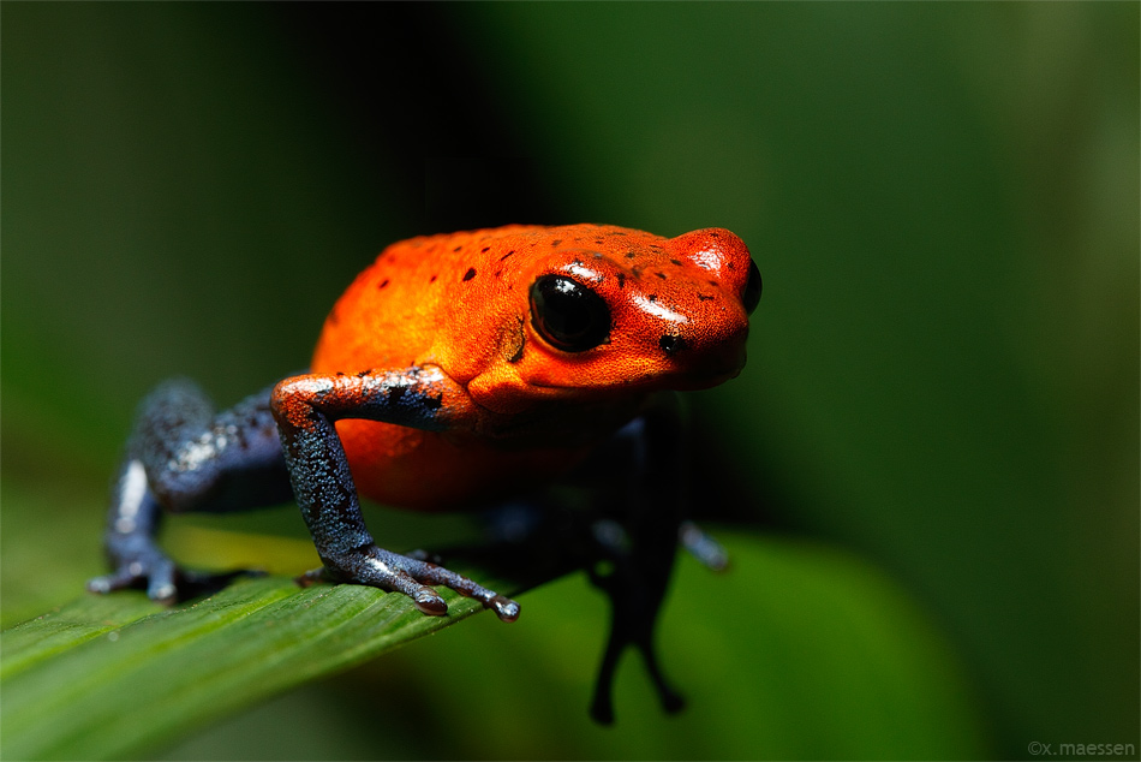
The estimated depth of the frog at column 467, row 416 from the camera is 4.1 cm.
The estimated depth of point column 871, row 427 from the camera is 6.0 cm.
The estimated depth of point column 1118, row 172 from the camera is 5.7 cm.
